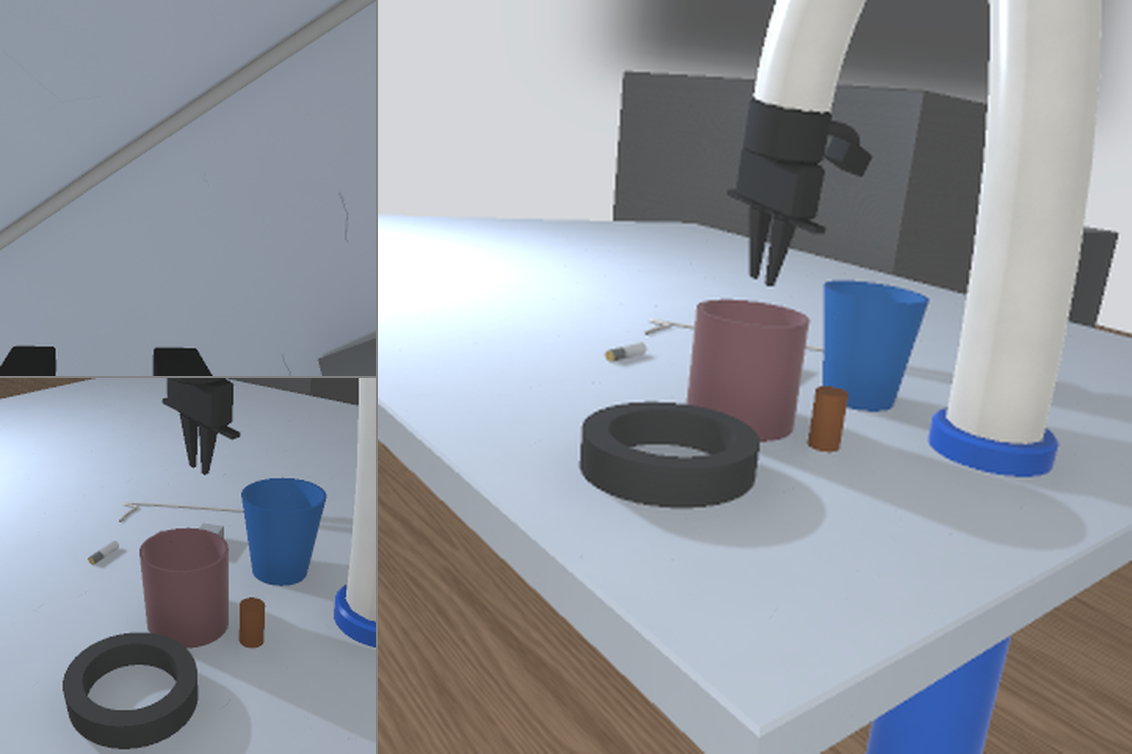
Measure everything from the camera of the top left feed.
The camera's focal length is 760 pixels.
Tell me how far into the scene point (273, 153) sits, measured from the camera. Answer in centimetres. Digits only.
18.3

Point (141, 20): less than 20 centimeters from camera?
Yes.

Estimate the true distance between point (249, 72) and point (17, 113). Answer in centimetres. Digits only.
5.7

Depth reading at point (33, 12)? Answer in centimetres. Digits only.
17.4

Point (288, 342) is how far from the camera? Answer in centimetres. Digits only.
20.0

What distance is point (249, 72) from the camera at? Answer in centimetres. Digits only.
17.3

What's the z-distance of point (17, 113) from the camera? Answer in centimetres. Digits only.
18.2

